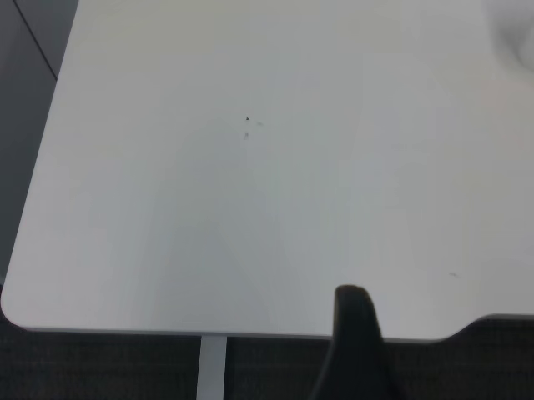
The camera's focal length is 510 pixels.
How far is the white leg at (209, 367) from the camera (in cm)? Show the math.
True size ~ 6.2 cm
Opposite edges: (199, 367), (225, 368)
Apparent size = sqrt((225 - 199)**2 + (368 - 367)**2) = 26 px
Depth = focal length * true size / apparent size = 510 * 6.2 / 26 = 121.6 cm
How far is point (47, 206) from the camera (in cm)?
50.5
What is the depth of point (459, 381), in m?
1.235
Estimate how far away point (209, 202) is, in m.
0.509
